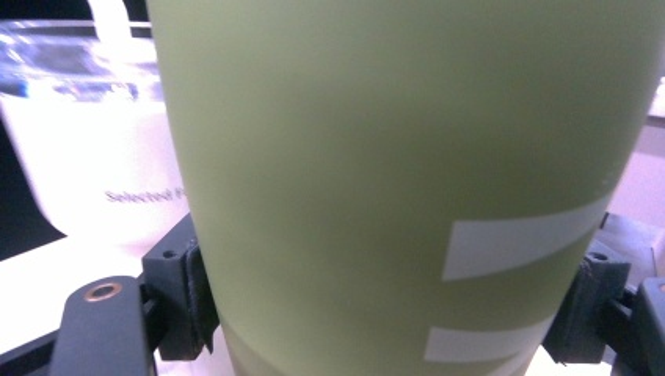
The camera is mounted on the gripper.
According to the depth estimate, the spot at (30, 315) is 317 mm from the camera.
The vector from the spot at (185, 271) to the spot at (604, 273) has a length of 81 mm.
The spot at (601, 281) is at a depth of 65 mm.
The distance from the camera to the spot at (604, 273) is 64 mm.
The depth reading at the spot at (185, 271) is 68 mm.
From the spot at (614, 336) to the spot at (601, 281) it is 12 mm.
